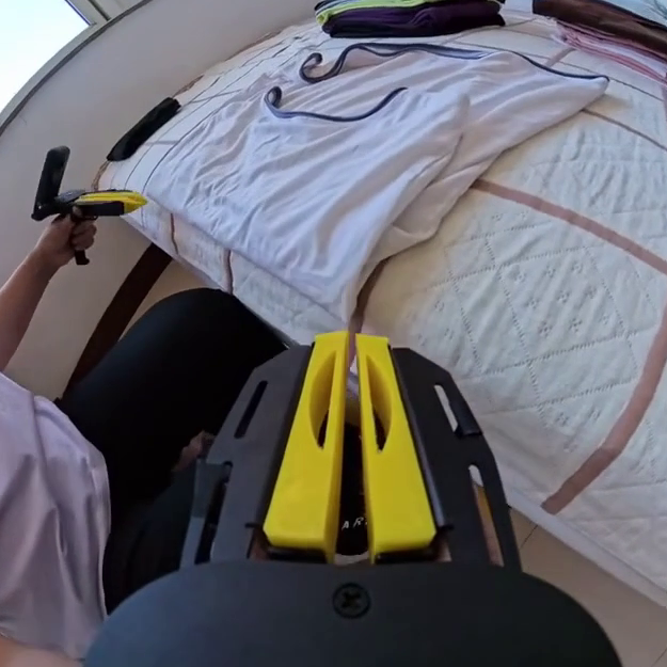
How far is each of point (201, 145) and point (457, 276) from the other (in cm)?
45.8

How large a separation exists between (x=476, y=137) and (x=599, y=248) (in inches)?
5.24

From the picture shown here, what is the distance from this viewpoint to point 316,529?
0.055 meters

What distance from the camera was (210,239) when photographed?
330mm

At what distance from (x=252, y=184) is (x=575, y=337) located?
12.14 inches

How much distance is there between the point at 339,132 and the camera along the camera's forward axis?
0.269 metres

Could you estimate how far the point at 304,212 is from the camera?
234mm

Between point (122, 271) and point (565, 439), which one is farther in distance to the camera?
point (122, 271)

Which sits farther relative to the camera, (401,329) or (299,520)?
(401,329)

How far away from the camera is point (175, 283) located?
51.60 inches

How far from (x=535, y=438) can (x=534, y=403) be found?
21 mm

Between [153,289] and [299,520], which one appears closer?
[299,520]

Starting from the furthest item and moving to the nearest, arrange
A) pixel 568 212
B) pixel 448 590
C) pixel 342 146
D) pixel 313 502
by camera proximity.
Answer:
pixel 342 146 → pixel 568 212 → pixel 313 502 → pixel 448 590

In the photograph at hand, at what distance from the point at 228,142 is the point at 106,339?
139.5 centimetres

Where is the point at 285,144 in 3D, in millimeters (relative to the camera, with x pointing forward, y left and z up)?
(299, 55, 209)

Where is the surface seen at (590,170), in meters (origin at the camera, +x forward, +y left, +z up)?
(0.159, -0.191, 0.135)

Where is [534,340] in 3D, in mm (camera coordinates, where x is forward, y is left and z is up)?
(142, -110, -1)

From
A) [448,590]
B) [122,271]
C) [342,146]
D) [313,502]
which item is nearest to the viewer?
[448,590]

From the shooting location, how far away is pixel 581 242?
0.144m

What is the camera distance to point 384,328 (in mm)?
200

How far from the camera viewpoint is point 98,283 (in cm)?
116.4

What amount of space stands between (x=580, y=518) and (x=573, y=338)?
0.112 m

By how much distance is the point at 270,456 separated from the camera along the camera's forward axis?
2.79 inches
